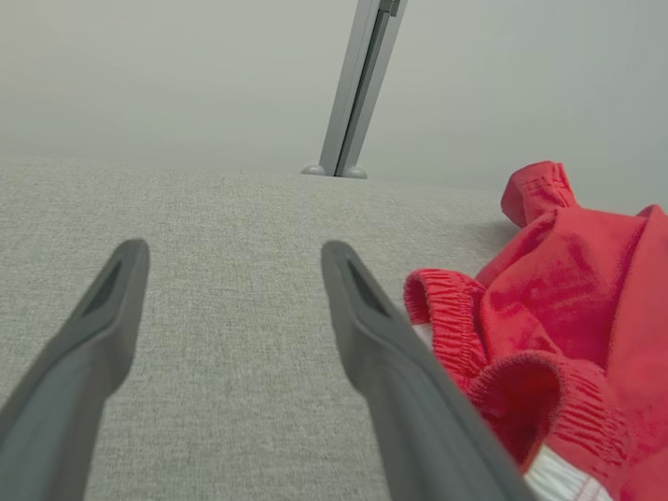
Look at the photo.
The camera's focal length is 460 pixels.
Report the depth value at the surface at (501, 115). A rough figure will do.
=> approximately 75cm
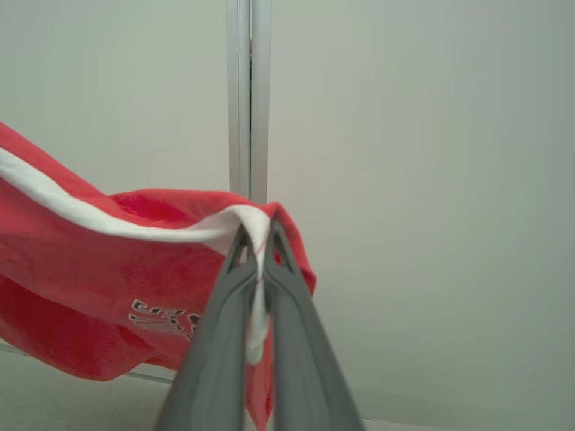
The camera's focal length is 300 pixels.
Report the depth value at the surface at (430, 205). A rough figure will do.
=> approximately 51cm
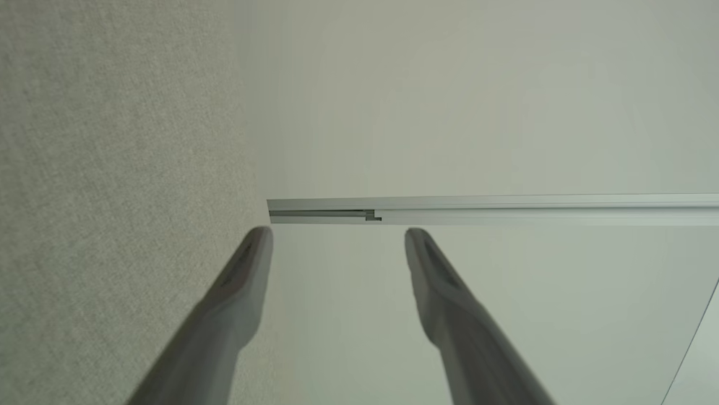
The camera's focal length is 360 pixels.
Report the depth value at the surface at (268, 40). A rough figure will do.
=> approximately 63cm
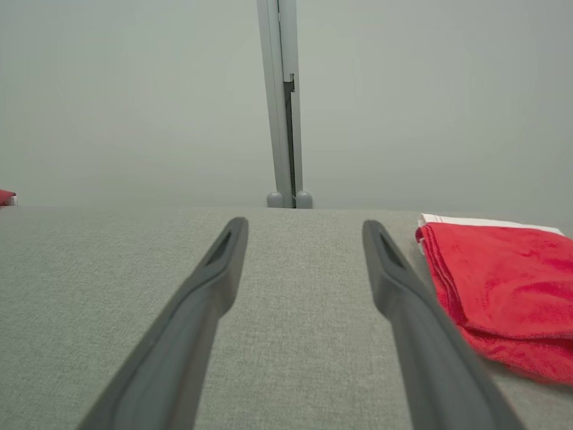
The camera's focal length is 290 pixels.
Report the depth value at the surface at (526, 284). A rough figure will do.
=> approximately 20cm
